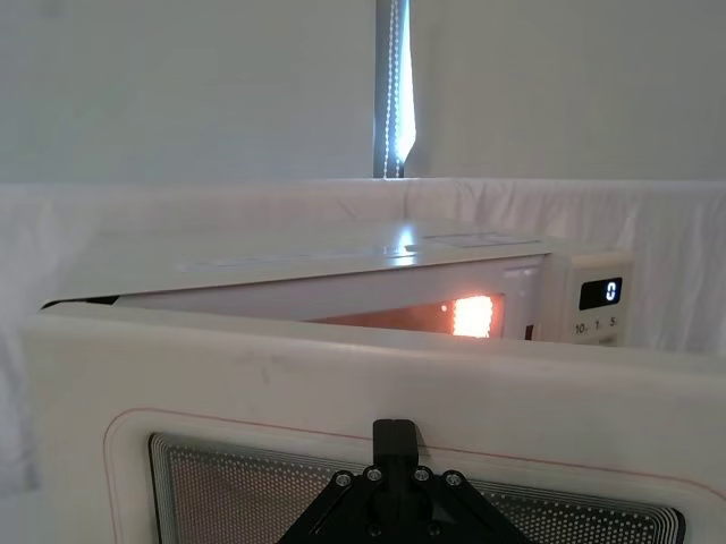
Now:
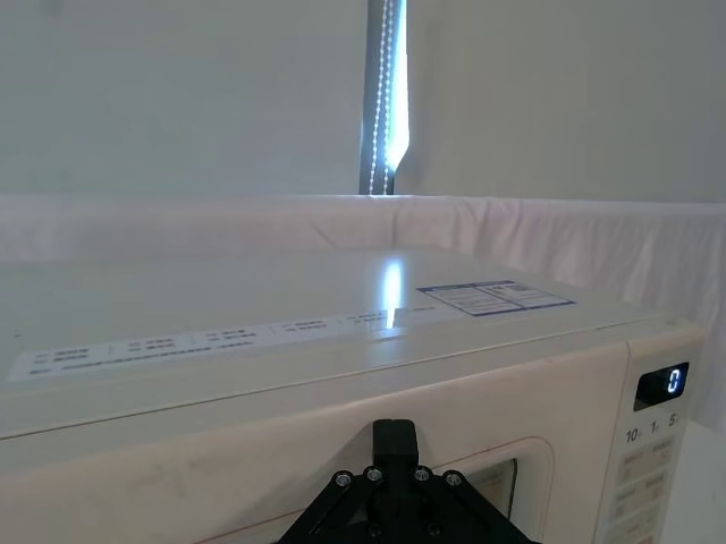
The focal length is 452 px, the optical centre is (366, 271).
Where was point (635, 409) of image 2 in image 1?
[580, 308]
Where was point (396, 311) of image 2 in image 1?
[406, 246]
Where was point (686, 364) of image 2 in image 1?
[620, 279]
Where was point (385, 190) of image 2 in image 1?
[397, 176]
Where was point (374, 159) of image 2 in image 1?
[387, 151]
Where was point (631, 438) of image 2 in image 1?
[579, 330]
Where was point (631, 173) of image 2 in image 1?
[619, 156]
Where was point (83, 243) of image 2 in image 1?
[164, 218]
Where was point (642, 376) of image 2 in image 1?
[584, 284]
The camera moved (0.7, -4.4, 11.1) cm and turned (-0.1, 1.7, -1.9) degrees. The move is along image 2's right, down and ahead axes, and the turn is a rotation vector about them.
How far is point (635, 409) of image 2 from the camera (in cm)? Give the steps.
Same point in image 1: (580, 308)
Lens distortion: small
With the camera's turn undone = (580, 308) rotated by (0.1, -1.7, 1.9) degrees = (562, 313)
Disparity in y = 313 - 409 = -96 px
Pixels from centre = 313 - 271 = 42 px
Depth = (focal length * move down - pixels from centre * move ahead) / disparity = (452 * (-4.4) - 42 * 11.1) / (-96) = (-1988.8 - 466.2) / (-96) = -2455 / (-96) = 25.6 cm
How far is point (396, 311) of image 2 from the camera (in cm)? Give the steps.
Same point in image 1: (406, 246)
Lens distortion: small
With the camera's turn undone = (406, 246) rotated by (0.1, -1.7, 1.9) degrees = (393, 246)
Disparity in y = 246 - 311 = -65 px
Pixels from centre = 246 - 271 = -25 px
Depth = (focal length * move down - pixels from centre * move ahead) / disparity = (452 * (-4.4) - (-25) * 11.1) / (-65) = (-1988.8 - (-277.5)) / (-65) = -1711.3 / (-65) = 26.3 cm
